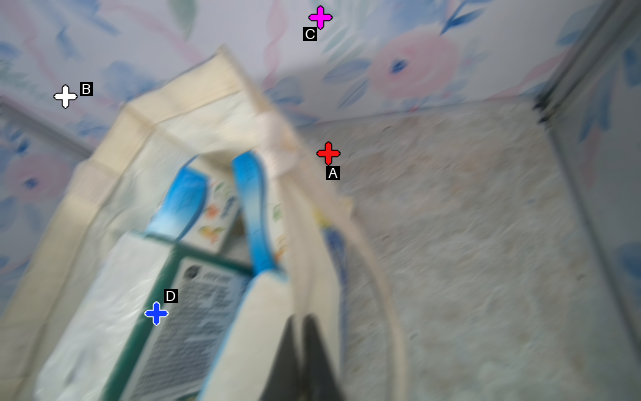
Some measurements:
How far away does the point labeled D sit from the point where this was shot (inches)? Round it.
6 inches
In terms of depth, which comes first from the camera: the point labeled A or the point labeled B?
the point labeled A
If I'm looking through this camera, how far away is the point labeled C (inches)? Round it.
14 inches
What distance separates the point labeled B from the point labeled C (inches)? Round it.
25 inches
